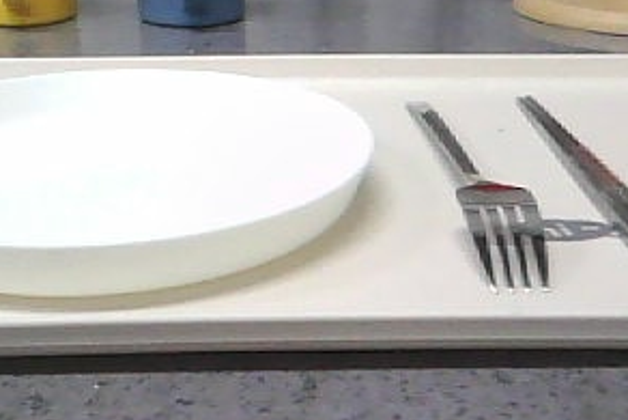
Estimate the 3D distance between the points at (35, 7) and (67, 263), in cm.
39.4
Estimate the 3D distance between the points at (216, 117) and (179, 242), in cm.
16.4
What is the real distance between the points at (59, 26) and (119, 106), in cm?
22.7
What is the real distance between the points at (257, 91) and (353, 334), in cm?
19.5
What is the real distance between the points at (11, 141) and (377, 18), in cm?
42.0
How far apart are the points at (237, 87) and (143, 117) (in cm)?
4.2
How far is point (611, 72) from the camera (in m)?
0.503
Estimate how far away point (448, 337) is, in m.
0.262
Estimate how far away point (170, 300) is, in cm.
29.7
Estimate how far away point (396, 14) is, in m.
0.777
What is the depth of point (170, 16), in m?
0.633
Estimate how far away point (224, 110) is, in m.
0.438
